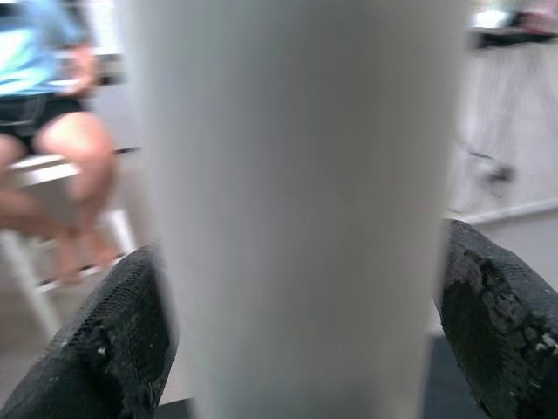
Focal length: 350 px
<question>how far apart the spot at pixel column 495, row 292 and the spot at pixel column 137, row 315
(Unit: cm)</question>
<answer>The straight-line distance between the spot at pixel column 495, row 292 and the spot at pixel column 137, row 315 is 6.5 cm.</answer>
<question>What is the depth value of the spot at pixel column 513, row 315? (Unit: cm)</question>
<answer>Judging by eye, the spot at pixel column 513, row 315 is 6.1 cm from the camera.</answer>
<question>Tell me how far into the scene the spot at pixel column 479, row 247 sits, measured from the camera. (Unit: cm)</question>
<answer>The estimated depth of the spot at pixel column 479, row 247 from the camera is 7.0 cm.</answer>
